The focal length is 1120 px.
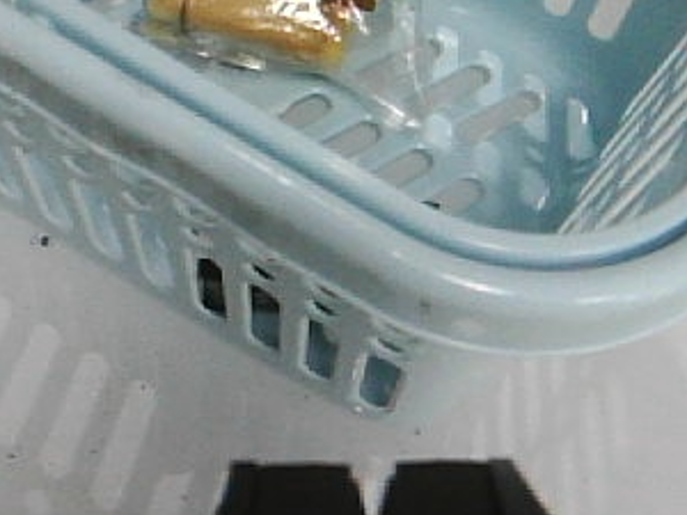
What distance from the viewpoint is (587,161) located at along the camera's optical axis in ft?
1.368

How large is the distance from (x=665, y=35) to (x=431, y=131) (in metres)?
0.089

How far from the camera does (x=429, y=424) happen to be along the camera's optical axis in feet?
1.239

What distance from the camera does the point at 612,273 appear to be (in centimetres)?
19.6

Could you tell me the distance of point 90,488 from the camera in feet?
1.176

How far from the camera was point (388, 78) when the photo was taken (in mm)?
427

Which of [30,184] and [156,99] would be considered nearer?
[156,99]

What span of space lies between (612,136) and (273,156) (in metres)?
0.232

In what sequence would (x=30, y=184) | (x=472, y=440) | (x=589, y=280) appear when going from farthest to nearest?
1. (x=472, y=440)
2. (x=30, y=184)
3. (x=589, y=280)

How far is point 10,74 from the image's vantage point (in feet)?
0.691

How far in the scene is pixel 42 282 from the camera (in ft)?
1.265

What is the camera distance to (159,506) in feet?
1.174

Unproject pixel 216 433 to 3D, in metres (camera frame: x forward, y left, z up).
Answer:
(0.370, 0.042, -0.058)

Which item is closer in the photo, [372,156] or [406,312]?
[406,312]

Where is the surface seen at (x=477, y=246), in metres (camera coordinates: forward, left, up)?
(0.196, -0.023, 0.002)

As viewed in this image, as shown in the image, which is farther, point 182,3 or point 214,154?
point 182,3

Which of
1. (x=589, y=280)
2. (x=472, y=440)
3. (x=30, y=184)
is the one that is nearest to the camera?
(x=589, y=280)

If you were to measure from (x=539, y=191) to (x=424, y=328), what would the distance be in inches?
8.69

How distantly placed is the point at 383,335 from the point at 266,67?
16.5cm

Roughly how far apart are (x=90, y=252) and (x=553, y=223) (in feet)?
0.534

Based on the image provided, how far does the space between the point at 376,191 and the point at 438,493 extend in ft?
0.321

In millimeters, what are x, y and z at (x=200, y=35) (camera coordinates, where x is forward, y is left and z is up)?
(395, 50, 78)

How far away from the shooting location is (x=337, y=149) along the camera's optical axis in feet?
1.355
